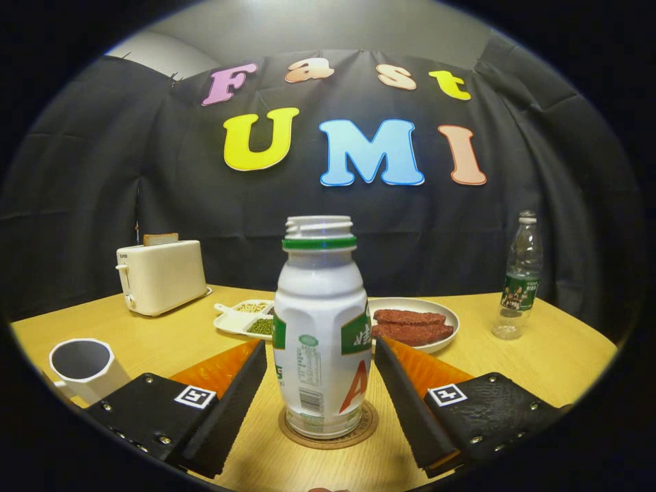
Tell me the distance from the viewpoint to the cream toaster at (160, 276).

Around 16.2 inches.

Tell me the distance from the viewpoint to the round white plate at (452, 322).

Around 12.4 inches.

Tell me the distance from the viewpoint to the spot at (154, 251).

Around 15.6 inches.

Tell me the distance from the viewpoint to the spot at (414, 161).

Around 27.8 inches.

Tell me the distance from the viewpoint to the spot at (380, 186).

Around 28.7 inches.

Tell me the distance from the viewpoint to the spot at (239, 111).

Around 30.9 inches.

